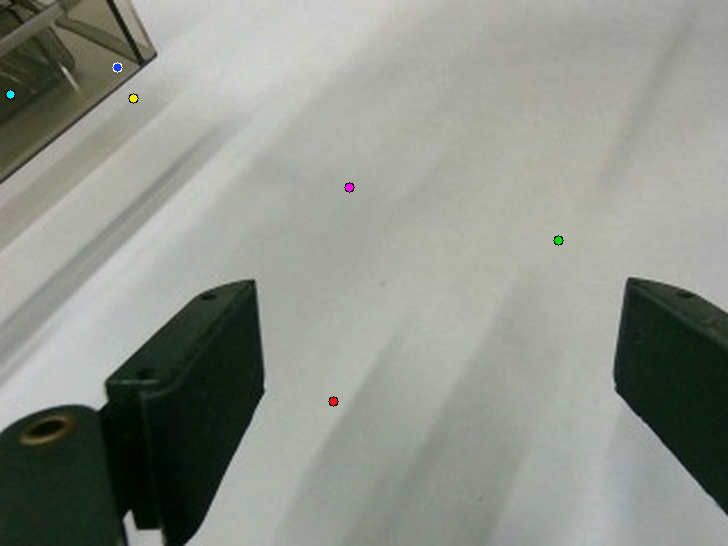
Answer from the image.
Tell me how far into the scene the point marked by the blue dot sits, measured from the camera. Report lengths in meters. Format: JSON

{"estimate_m": 0.17}

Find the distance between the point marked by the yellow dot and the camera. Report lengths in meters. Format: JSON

{"estimate_m": 0.22}

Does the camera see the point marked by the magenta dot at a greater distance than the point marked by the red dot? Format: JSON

{"estimate": true}

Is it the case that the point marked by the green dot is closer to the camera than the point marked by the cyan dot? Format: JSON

{"estimate": true}

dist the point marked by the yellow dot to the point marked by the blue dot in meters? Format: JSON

{"estimate_m": 0.06}

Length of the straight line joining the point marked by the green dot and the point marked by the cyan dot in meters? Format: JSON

{"estimate_m": 0.22}

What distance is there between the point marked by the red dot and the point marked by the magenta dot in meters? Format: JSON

{"estimate_m": 0.08}

